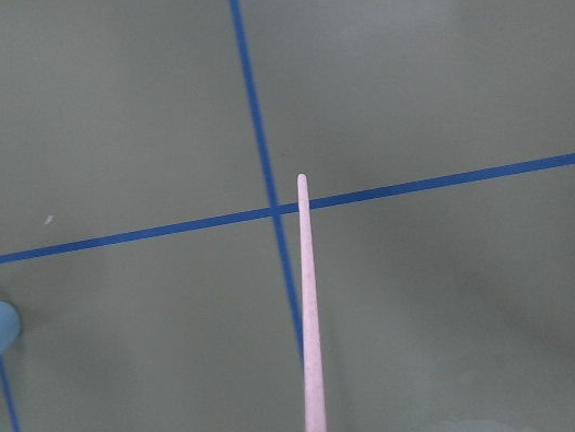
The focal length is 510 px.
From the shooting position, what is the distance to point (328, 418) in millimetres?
563

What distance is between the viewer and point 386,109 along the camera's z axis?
19.82 inches

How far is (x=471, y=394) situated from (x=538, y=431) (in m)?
0.074

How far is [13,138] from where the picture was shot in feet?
1.929

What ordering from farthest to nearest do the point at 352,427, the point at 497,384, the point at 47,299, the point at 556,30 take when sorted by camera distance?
the point at 47,299, the point at 352,427, the point at 497,384, the point at 556,30

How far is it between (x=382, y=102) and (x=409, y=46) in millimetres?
58

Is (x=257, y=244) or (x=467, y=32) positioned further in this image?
(x=257, y=244)

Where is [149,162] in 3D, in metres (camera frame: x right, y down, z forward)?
(-0.154, -0.060, 0.560)

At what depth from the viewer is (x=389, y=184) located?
51.4cm

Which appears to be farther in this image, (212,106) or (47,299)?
(47,299)

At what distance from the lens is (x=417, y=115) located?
0.499 meters

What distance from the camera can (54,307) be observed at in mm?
611

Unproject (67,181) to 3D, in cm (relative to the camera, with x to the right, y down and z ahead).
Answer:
(-25.6, -4.1, 58.3)

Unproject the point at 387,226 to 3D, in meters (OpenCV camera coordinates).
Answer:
(0.102, 0.011, 0.520)

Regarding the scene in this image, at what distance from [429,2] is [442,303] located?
0.974ft

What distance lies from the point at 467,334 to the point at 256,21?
1.266 ft

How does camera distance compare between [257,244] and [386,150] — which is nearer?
[386,150]

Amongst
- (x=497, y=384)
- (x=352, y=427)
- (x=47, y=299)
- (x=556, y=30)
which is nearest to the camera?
(x=556, y=30)

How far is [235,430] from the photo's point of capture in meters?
0.587

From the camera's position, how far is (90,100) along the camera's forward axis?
56.3 cm

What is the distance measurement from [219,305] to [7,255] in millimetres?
275

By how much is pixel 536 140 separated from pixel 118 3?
452 mm

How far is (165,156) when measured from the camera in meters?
0.555
